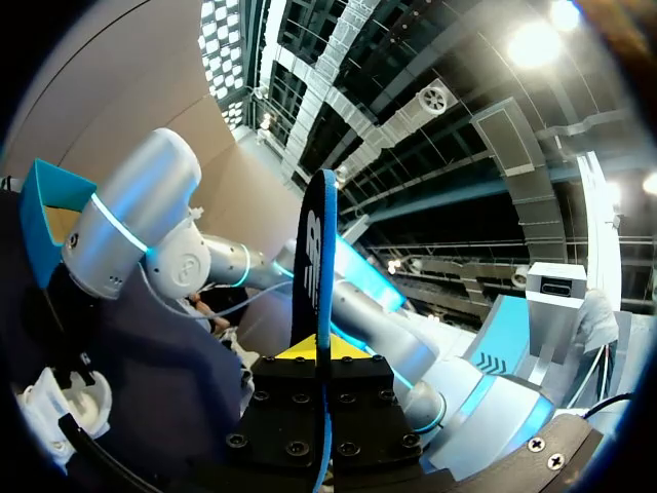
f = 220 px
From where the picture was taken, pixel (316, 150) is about 6.861 m away.
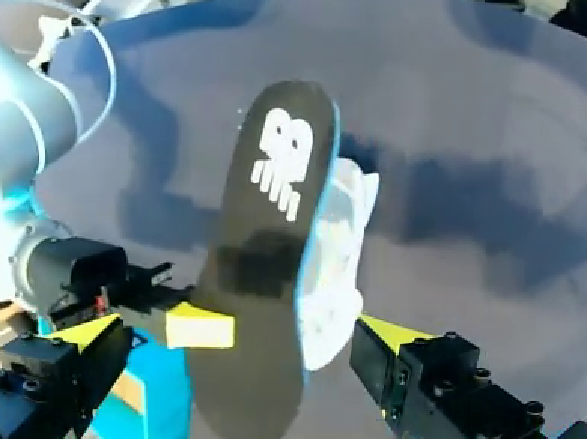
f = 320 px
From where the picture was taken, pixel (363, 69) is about 0.398 m away.
